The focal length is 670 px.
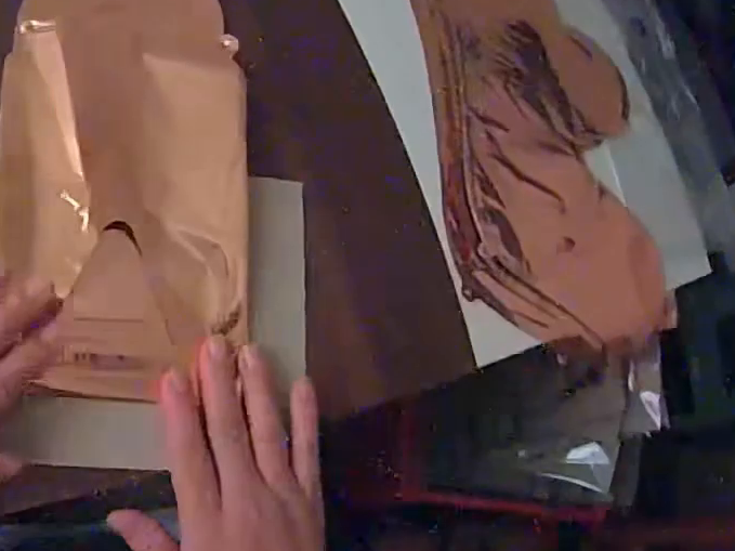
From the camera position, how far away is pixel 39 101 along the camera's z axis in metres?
0.314

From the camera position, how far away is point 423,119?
45.2 centimetres

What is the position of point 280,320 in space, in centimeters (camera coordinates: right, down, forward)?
(-4.8, 2.5, 35.8)

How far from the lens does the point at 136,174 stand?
331 millimetres

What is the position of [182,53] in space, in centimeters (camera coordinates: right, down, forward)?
(-9.7, -12.8, 35.6)

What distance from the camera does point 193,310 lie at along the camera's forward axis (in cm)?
33.3

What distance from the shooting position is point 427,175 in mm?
441

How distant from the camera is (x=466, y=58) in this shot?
1.606 feet

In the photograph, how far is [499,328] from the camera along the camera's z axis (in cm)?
44.5

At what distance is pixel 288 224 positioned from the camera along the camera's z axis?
37.6 centimetres

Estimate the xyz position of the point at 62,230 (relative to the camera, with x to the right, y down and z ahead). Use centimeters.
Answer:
(-14.9, -2.4, 30.4)

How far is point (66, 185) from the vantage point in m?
0.311
